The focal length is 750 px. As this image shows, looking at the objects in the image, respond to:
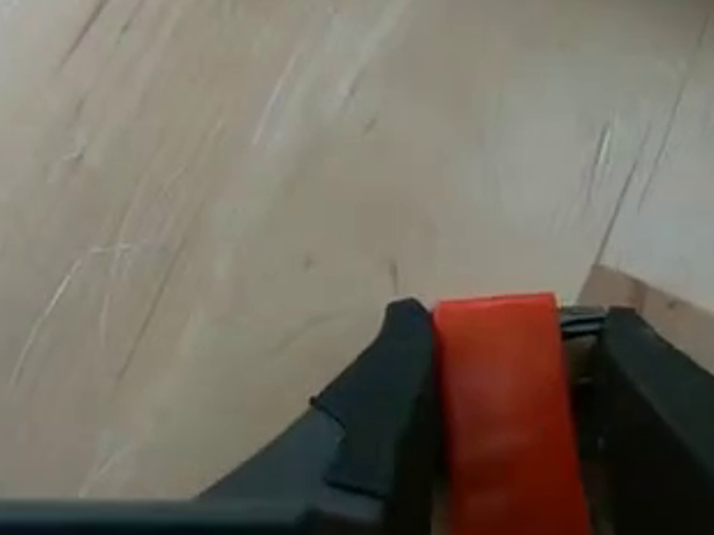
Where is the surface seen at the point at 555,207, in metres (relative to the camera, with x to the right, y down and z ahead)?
(0.026, -0.008, 0.094)

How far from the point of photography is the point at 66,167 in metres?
0.10

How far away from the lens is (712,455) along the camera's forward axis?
63 mm

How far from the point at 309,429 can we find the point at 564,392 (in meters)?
0.03

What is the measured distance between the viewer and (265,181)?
0.313ft

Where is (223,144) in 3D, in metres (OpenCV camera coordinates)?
(-0.016, -0.016, 0.096)

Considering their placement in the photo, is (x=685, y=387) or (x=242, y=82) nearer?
(x=685, y=387)

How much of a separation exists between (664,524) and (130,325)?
0.209 feet

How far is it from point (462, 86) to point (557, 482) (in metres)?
0.05

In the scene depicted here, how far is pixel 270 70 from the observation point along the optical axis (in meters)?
0.10

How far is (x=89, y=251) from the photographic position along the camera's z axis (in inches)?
3.77

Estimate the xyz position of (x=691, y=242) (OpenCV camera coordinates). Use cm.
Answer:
(4.3, -0.3, 9.3)

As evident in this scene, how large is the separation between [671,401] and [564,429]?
0.02 metres

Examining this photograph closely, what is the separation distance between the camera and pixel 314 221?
0.10m

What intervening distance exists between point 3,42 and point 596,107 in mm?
77

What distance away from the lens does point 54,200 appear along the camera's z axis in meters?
0.10

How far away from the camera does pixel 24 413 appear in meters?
0.09

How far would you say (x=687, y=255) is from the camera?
92 millimetres

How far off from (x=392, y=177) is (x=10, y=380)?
52 millimetres

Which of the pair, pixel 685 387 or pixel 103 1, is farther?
pixel 103 1

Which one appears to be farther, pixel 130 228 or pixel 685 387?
pixel 130 228
